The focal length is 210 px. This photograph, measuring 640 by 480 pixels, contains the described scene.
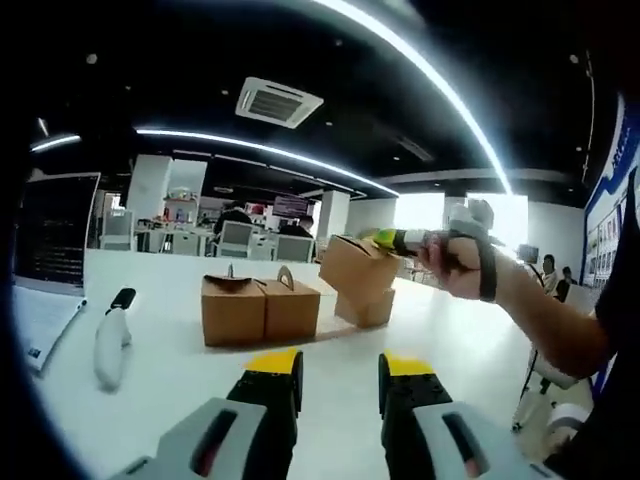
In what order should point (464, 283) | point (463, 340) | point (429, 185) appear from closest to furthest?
point (464, 283)
point (463, 340)
point (429, 185)

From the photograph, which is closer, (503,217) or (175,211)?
(175,211)

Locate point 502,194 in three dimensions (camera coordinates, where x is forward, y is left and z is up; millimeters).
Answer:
(3290, -3518, 1343)

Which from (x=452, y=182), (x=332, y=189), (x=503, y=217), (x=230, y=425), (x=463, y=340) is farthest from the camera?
(x=332, y=189)

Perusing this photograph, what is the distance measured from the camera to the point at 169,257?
0.772 m

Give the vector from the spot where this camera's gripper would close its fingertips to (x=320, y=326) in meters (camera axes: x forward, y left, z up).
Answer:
(0.289, 0.029, -0.088)

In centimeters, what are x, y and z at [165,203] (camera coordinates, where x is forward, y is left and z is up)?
(277.7, 306.2, 97.9)

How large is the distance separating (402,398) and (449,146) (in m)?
3.703

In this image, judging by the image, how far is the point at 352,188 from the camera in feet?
18.802

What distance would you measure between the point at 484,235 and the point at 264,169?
5.588 meters

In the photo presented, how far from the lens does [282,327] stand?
325 mm

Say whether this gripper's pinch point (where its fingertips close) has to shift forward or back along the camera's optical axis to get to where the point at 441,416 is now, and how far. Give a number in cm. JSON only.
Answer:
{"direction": "back", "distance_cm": 7.7}

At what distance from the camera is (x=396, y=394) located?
0.215ft

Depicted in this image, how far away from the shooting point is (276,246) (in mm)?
2415

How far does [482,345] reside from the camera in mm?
363

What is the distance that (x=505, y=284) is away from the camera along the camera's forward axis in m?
0.188

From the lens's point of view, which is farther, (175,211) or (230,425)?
(175,211)

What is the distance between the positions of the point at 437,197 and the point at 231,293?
5.179 m

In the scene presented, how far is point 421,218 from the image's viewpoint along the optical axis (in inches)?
188.32

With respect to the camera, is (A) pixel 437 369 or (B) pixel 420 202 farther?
(B) pixel 420 202

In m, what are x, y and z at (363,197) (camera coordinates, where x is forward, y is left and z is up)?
(5.947, -0.798, 1.760)

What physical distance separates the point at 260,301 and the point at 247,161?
203.02 inches

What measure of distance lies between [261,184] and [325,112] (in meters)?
3.792

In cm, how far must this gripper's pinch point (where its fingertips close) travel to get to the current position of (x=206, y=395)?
17.0

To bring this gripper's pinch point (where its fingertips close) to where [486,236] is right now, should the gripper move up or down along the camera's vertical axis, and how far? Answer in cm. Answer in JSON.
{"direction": "up", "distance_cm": 8.0}

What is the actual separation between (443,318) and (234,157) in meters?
5.207

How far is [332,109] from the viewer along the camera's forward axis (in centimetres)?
234.2
